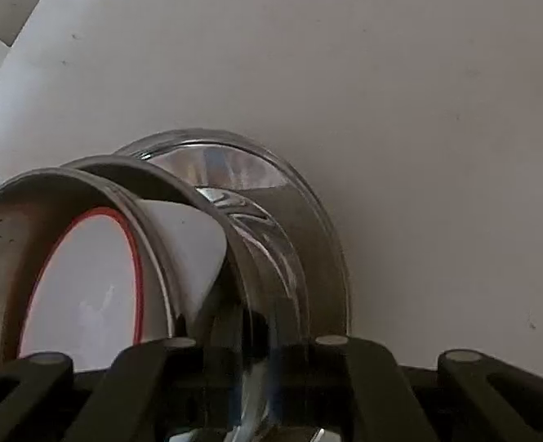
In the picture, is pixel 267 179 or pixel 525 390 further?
pixel 267 179

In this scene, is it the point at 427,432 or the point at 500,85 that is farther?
the point at 500,85

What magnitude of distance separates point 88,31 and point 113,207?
0.24 meters

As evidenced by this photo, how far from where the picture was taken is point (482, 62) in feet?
0.78

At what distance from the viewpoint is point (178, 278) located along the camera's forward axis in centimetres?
14.4

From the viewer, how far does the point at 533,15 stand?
0.755 feet

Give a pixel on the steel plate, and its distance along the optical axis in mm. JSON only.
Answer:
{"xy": [291, 198], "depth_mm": 222}

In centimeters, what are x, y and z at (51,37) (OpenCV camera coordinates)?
(-14.9, -12.3, 37.7)

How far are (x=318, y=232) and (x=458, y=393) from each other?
12.9 cm

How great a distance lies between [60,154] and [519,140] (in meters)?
0.25

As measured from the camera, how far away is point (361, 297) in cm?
23.5

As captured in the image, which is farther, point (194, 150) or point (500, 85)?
point (194, 150)

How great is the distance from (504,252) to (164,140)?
150mm

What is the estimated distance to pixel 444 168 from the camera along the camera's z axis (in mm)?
233

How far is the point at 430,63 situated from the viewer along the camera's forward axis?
247 millimetres

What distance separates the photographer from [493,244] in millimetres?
216

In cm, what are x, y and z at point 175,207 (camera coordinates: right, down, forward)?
(-2.5, -0.3, 15.3)

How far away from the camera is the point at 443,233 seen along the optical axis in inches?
8.92
